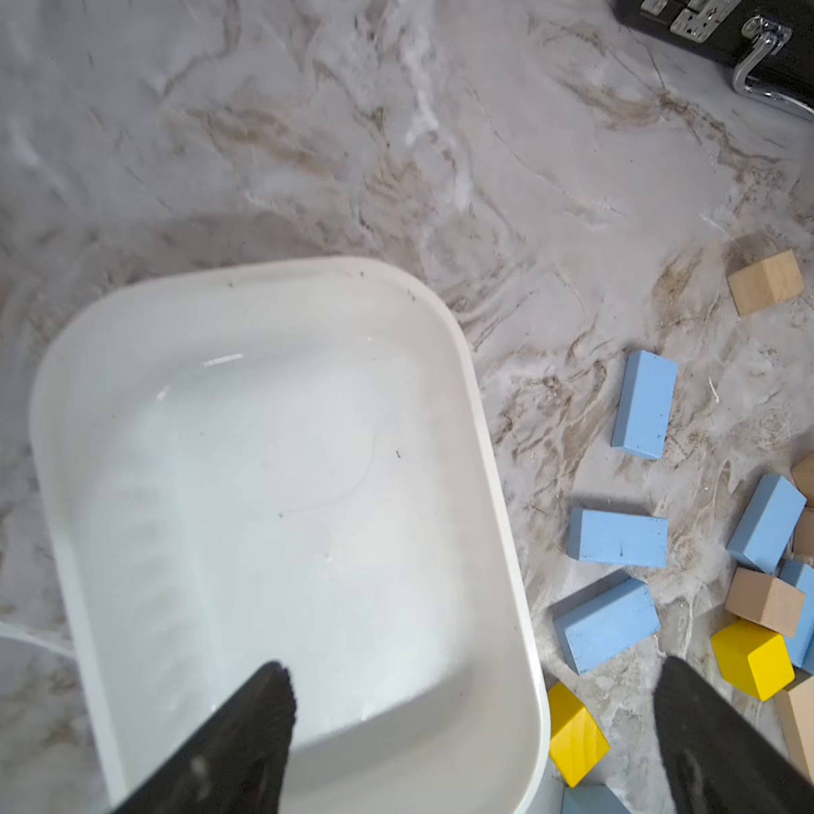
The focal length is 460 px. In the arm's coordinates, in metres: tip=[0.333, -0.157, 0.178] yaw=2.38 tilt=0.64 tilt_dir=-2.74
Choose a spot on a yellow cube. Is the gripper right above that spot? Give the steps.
Yellow cube: at (750, 648)
Going straight down, the gripper lands at: (391, 552)
Offset right in the picture ≈ 0.221 m
Offset up in the picture ≈ -0.063 m
Picture right, in the arm's axes = (cos(yaw), sin(yaw)) = (cos(2.38), sin(2.38)) = (-0.724, 0.690)
Picture up, in the arm's axes = (-sin(yaw), cos(yaw)) = (-0.690, -0.724)
Move = offset right × picture right + offset up × picture up = 0.221 × (-0.724, 0.690) + (-0.063) × (-0.690, -0.724) = (-0.117, 0.198) m
New position = tip + move = (0.333, -0.157) + (-0.117, 0.198) = (0.216, 0.041) m
Distance to move = √((-0.117)² + 0.198²) = 0.230 m
Lined up (within 0.02 m)? 0.230 ≥ 0.02, so no
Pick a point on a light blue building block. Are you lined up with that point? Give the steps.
Light blue building block: at (768, 521)
Going straight down, the gripper lands at: (391, 552)
Offset right in the picture ≈ 0.252 m
Offset up in the picture ≈ 0.008 m
Picture right, in the arm's axes = (cos(yaw), sin(yaw)) = (cos(2.38), sin(2.38)) = (-0.724, 0.690)
Picture up, in the arm's axes = (-sin(yaw), cos(yaw)) = (-0.690, -0.724)
Move = offset right × picture right + offset up × picture up = 0.252 × (-0.724, 0.690) + 0.008 × (-0.690, -0.724) = (-0.188, 0.168) m
New position = tip + move = (0.333, -0.157) + (-0.188, 0.168) = (0.145, 0.011) m
Distance to move = √((-0.188)² + 0.168²) = 0.252 m
Lined up (within 0.02 m)? 0.252 ≥ 0.02, so no
